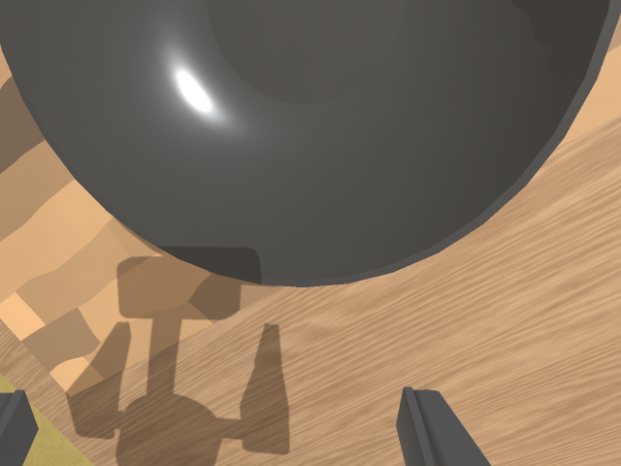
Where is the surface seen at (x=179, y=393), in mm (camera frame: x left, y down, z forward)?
(81, 100, 316)

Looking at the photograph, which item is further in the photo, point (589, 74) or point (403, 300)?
point (403, 300)

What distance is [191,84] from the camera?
21.8cm

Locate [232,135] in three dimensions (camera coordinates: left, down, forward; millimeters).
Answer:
(34, -42, 221)

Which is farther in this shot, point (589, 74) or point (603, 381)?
point (603, 381)

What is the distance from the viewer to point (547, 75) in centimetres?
15.7

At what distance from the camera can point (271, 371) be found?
0.292 m

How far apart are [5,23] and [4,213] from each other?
145 mm

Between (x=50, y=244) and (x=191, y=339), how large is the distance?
0.317 ft

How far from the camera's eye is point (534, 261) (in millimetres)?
232

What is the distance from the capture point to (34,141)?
25.9cm

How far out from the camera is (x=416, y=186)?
7.56 inches

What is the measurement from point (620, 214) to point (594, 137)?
35mm

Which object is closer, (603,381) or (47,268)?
(603,381)

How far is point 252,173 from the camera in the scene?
218mm

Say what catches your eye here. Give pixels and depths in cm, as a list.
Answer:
- bowl [304,119]: 21.9 cm

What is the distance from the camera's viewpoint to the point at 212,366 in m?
0.300

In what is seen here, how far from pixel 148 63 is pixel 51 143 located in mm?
53
